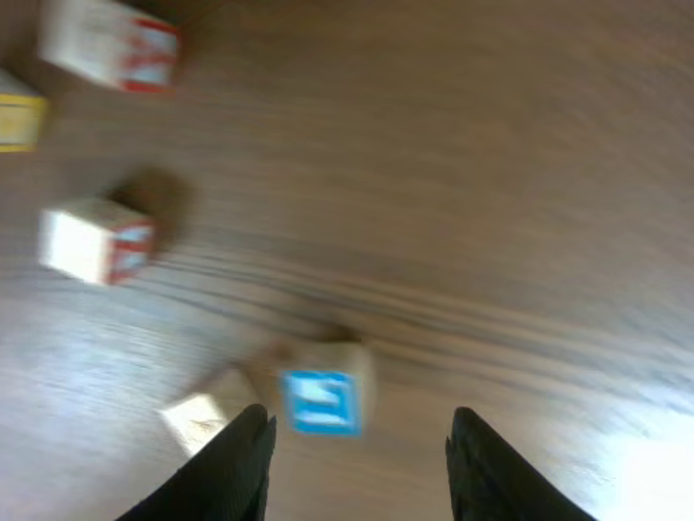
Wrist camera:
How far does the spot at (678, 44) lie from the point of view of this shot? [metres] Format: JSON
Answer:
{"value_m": 0.163}
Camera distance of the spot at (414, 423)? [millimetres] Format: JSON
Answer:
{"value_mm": 230}
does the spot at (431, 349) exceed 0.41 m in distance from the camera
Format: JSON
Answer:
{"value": false}
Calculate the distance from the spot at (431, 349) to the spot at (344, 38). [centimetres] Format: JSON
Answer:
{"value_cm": 14.1}
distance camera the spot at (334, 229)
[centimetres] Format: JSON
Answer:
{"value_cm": 21.5}
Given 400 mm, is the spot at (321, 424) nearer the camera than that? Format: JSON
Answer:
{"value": true}
